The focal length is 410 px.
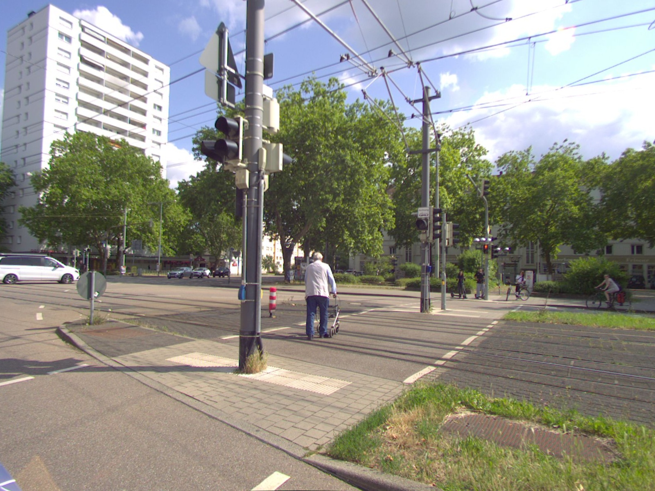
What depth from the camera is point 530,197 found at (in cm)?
4871

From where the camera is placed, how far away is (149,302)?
15.9 m

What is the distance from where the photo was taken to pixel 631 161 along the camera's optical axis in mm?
50114

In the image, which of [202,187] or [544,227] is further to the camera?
[544,227]

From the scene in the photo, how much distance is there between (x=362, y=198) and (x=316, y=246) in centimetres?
4224

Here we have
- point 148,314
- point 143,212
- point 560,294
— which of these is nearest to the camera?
point 148,314

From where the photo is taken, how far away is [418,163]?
6180 centimetres

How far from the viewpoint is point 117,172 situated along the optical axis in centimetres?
6155

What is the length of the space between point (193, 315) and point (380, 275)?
4046 centimetres

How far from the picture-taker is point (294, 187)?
3319 centimetres

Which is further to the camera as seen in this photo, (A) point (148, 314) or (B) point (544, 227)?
(B) point (544, 227)

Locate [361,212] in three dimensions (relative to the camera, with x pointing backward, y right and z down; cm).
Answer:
(-3461, 282, -272)

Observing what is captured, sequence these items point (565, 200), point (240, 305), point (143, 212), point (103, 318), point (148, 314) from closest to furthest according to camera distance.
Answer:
point (103, 318), point (148, 314), point (240, 305), point (565, 200), point (143, 212)

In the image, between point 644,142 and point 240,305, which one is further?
point 644,142

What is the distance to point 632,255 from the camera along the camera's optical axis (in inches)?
2678

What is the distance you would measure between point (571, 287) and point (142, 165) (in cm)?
5759

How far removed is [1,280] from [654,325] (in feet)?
104

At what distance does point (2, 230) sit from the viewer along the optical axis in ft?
221

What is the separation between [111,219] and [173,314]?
53236 millimetres

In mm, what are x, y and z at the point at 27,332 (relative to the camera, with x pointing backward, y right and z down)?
(-8064, -6237, 1769)

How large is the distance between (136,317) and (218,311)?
286 cm

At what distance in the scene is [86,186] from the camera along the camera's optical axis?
55.2 metres

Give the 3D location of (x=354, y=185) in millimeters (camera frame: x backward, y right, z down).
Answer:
(-35583, 2313, -5018)
